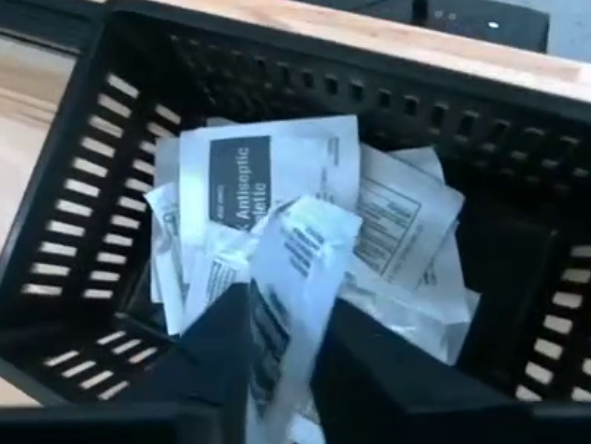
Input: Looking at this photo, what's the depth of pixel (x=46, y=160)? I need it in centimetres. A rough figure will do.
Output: Approximately 13 centimetres
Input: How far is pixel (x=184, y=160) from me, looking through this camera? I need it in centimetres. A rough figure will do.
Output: Approximately 15 centimetres
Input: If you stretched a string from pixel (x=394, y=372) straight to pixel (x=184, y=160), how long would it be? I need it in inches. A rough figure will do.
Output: Approximately 4 inches
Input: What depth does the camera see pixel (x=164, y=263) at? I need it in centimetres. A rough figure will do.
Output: Approximately 14 centimetres
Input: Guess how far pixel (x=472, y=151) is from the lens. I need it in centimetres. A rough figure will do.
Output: Approximately 13 centimetres
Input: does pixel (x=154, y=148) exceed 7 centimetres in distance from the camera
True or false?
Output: True
